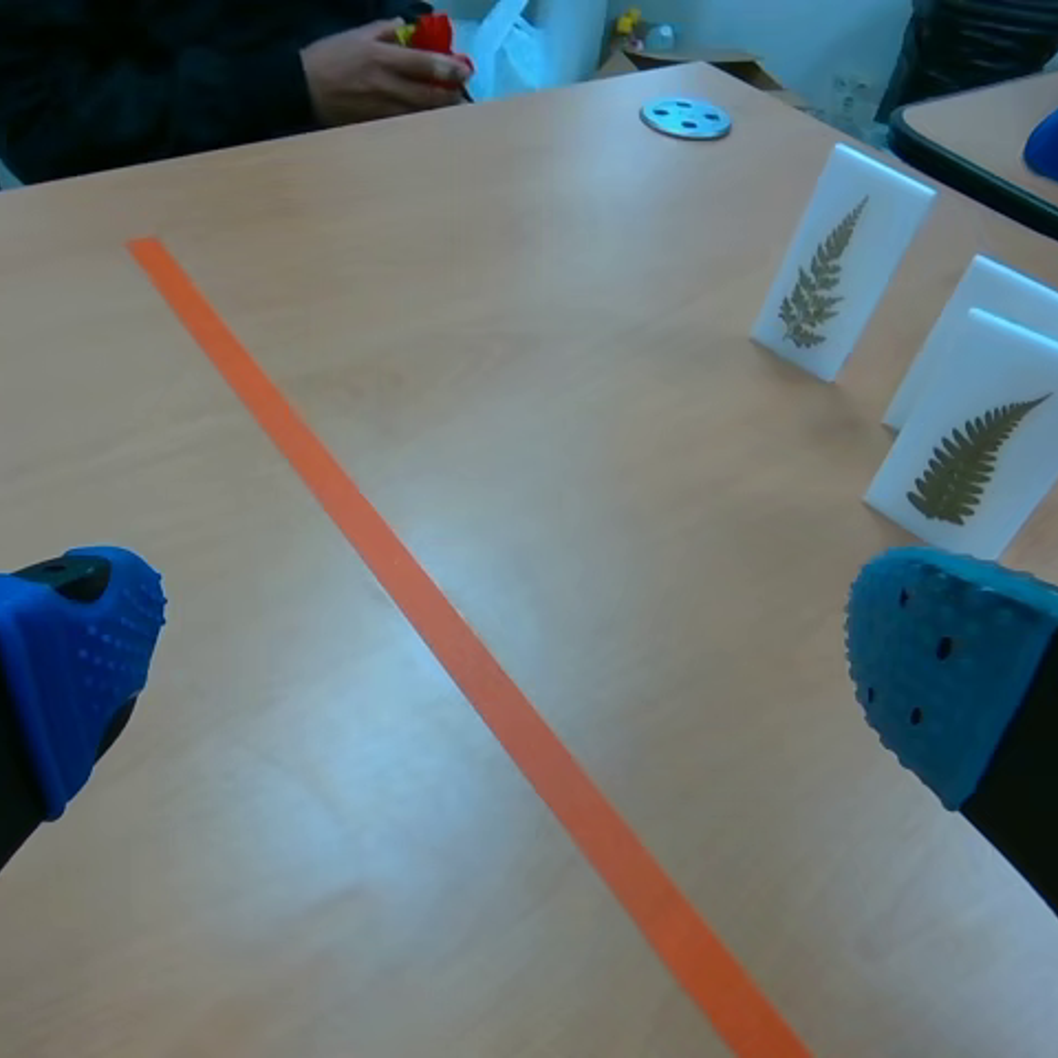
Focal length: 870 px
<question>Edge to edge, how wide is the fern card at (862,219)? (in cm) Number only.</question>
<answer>5.2</answer>
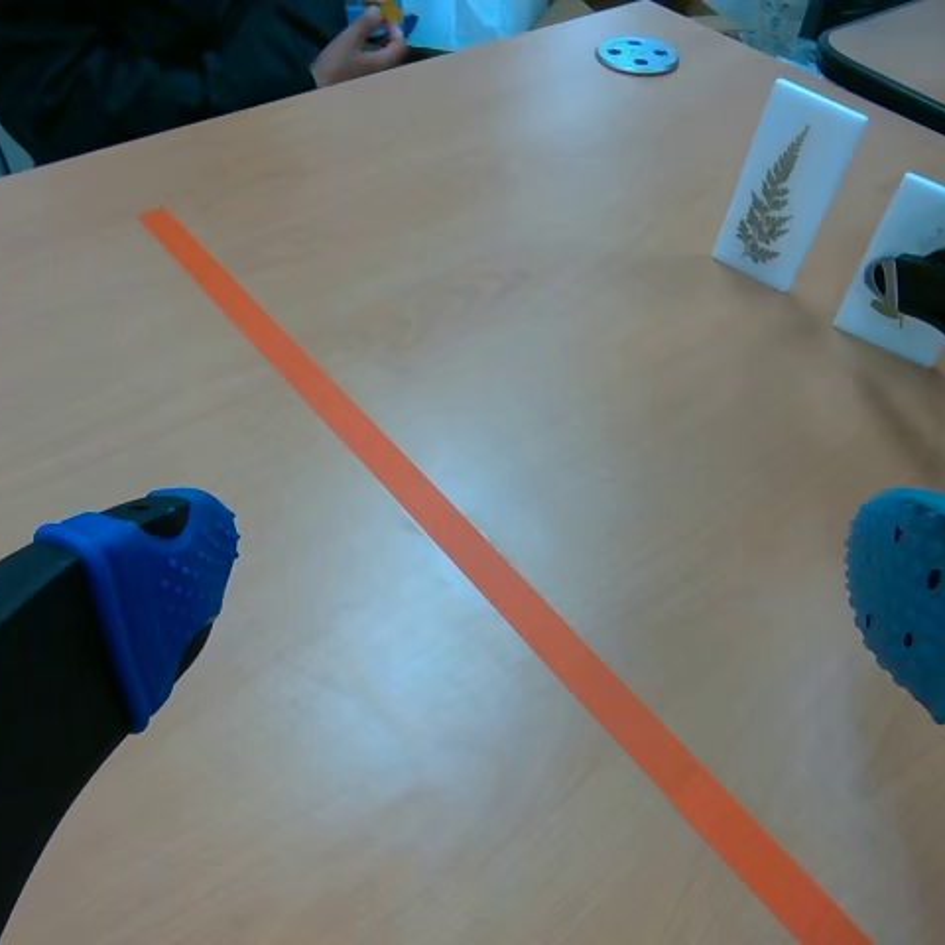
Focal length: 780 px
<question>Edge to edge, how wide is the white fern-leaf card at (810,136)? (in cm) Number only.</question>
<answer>5.4</answer>
